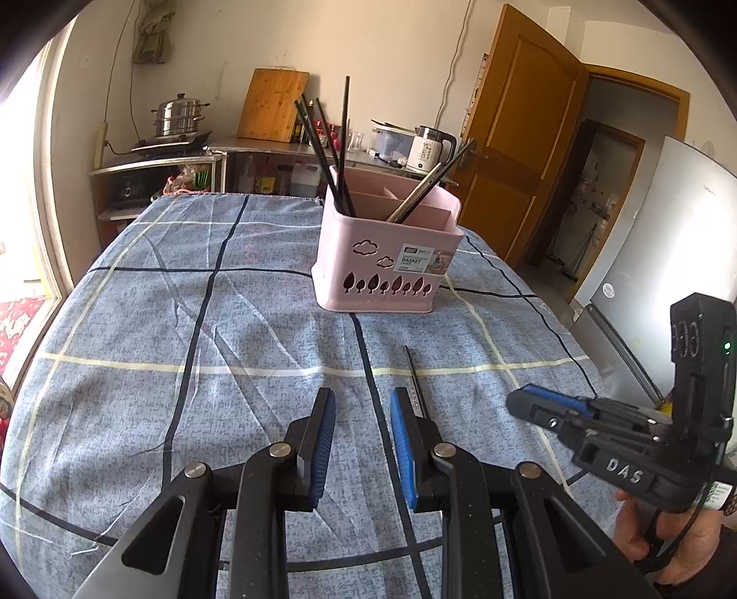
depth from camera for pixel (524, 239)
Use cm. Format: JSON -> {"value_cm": 171.6}
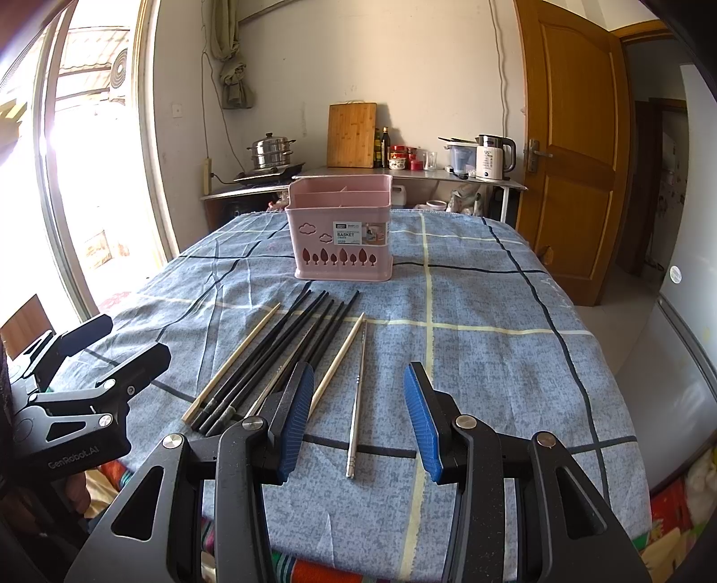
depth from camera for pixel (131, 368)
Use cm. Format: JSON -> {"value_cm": 10.9}
